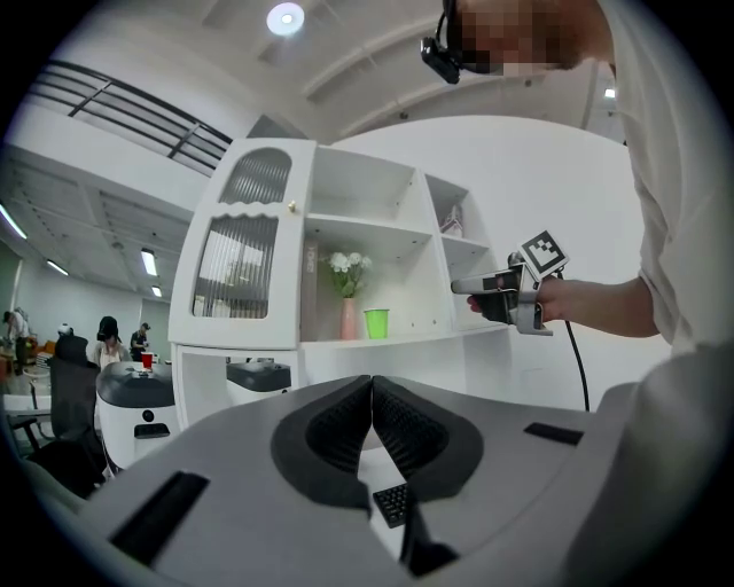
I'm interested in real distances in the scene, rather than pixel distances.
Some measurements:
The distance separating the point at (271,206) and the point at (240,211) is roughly 8.1 centimetres.
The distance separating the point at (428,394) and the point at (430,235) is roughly 53.3 centimetres.
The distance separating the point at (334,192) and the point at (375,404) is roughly 80.7 centimetres.
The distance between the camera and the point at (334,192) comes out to 70.2 centimetres.
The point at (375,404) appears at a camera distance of 9.8 centimetres.
